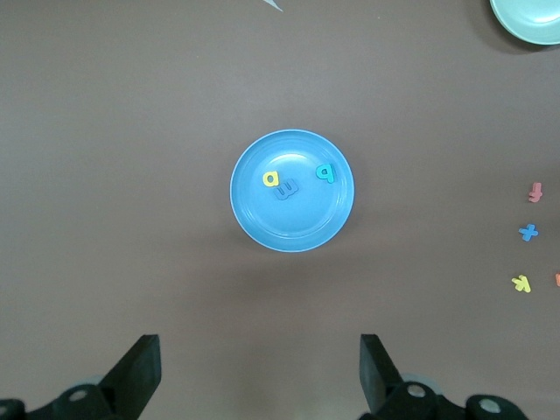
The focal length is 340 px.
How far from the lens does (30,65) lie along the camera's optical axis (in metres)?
0.523

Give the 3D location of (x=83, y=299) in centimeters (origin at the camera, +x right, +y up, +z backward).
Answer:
(-35.1, -15.1, -59.4)

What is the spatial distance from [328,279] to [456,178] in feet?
0.905

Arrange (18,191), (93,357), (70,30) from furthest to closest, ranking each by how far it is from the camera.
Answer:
(93,357), (18,191), (70,30)

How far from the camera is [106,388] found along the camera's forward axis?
11.3 centimetres

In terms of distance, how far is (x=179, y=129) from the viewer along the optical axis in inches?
21.43

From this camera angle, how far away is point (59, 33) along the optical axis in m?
0.516

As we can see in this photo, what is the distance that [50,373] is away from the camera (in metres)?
0.617

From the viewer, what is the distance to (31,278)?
58.5cm

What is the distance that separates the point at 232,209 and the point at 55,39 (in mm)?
375

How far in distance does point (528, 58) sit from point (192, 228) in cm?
60.9

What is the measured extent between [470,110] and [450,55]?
0.093 m

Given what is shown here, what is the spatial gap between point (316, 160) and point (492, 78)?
1.018ft

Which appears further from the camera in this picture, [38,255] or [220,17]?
[38,255]

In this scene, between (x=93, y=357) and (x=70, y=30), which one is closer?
(x=70, y=30)

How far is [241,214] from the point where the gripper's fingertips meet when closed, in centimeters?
39.7

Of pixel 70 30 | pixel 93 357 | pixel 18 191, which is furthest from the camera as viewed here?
pixel 93 357

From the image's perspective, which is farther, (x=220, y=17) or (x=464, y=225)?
(x=464, y=225)

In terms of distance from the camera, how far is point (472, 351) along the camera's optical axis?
623 mm

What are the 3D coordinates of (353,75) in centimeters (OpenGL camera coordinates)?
(11.1, 21.9, -53.4)

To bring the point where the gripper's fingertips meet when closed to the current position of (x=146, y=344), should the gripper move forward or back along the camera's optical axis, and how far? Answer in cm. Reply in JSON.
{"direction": "back", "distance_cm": 2.7}

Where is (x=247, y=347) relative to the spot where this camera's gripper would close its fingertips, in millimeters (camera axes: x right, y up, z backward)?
(-54, -181, -451)

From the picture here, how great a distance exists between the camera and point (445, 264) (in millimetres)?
593

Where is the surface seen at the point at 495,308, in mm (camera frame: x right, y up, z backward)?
(386, -172, -609)

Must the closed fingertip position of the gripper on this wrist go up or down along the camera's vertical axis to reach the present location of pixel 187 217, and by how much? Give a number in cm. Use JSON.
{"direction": "up", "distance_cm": 5.6}

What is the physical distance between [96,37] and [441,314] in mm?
738

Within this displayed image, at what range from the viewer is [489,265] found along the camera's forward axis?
0.595m
